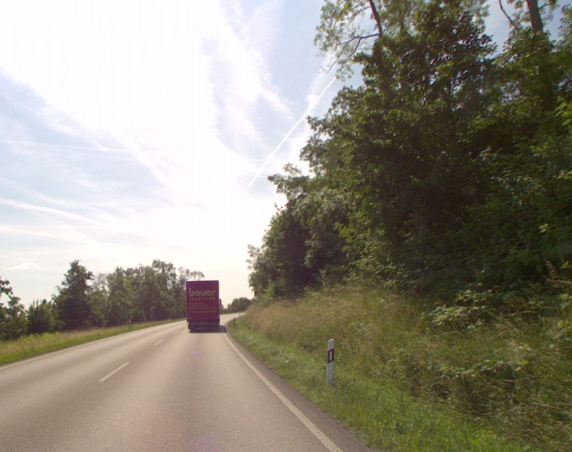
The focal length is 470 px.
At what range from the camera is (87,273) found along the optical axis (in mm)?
72113

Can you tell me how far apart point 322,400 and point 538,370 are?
3.03 meters

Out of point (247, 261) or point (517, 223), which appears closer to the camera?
point (517, 223)

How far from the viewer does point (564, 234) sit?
9.61 meters

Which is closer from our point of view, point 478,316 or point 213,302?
point 478,316

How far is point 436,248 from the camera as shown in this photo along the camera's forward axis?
46.0 ft

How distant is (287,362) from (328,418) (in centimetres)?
682

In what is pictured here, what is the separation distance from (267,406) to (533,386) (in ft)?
11.8

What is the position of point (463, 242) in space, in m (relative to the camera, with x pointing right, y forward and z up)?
(4.27, 13.23, -0.51)

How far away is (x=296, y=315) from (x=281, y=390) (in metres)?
13.1

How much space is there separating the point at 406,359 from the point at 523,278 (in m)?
2.87

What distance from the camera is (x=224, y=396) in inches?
316

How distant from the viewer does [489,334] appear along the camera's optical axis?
913 cm

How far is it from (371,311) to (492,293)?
421cm

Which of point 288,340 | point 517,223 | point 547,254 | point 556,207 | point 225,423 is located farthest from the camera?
point 288,340

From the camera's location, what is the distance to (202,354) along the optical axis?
652 inches

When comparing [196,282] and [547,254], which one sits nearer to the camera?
[547,254]

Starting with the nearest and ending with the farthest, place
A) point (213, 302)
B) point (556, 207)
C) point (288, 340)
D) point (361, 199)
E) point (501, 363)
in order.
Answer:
point (501, 363)
point (556, 207)
point (361, 199)
point (288, 340)
point (213, 302)

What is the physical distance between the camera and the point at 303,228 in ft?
106

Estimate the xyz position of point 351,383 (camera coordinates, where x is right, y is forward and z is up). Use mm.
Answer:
(1149, 8804, -2872)

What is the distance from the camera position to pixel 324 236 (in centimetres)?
2889

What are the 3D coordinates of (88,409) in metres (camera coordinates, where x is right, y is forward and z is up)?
(-3.14, 6.76, -2.84)

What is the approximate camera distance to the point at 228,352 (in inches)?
681
